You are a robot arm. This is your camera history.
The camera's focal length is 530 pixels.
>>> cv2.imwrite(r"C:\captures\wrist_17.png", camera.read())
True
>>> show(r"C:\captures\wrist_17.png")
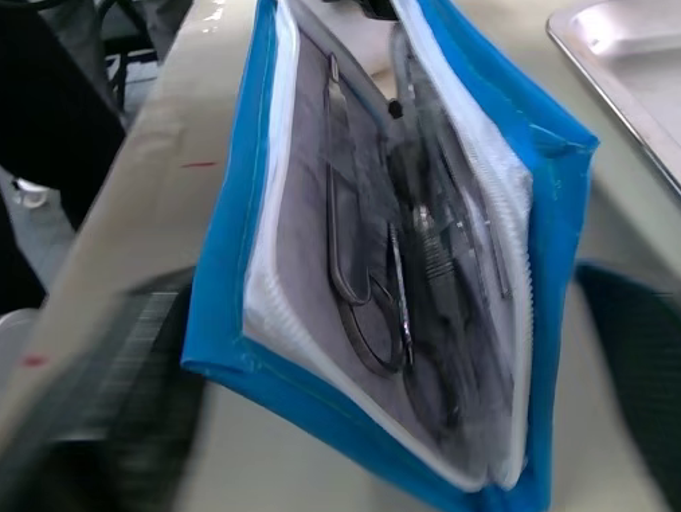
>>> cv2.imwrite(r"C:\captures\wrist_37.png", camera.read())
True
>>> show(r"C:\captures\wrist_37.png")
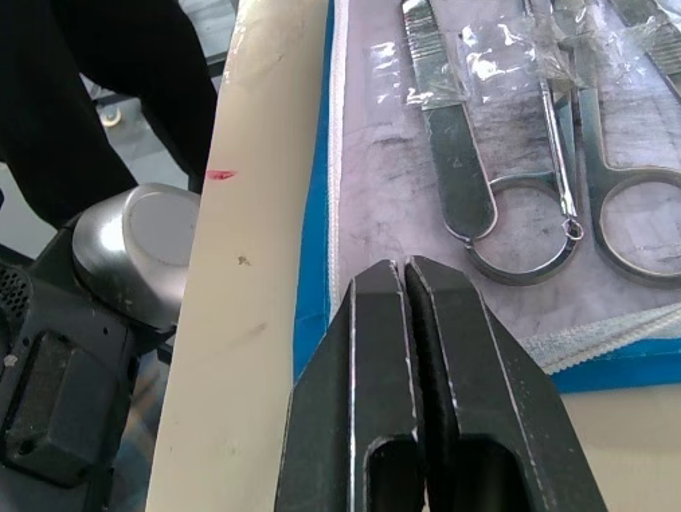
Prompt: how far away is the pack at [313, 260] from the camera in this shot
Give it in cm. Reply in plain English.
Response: Seen from the camera, the pack at [313, 260] lies at a depth of 11.6 centimetres.

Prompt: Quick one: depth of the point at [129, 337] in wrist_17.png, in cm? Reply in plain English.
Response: The point at [129, 337] in wrist_17.png is at a depth of 7.2 centimetres.

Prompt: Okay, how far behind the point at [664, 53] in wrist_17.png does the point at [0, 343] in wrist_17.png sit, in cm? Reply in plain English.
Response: The offset in depth of the point at [0, 343] in wrist_17.png relative to the point at [664, 53] in wrist_17.png is 7.7 centimetres.

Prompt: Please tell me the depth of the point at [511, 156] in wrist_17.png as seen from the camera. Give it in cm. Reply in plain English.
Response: The depth of the point at [511, 156] in wrist_17.png is 8.1 centimetres.

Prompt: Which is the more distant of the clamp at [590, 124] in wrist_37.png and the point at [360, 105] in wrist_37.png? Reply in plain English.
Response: Of the clamp at [590, 124] in wrist_37.png and the point at [360, 105] in wrist_37.png, the more remote from the camera is the point at [360, 105] in wrist_37.png.

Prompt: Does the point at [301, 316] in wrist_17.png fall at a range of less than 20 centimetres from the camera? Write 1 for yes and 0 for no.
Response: 1

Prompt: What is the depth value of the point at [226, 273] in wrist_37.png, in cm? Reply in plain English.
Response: Measured from the camera, the point at [226, 273] in wrist_37.png is 12.6 centimetres away.

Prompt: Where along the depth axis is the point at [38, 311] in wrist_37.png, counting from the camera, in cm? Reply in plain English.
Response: By my estimate, the point at [38, 311] in wrist_37.png is 25.4 centimetres from the camera.

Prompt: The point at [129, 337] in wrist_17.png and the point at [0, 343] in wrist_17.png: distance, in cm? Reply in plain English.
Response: Going straight from the point at [129, 337] in wrist_17.png to the point at [0, 343] in wrist_17.png covers 32.6 centimetres.

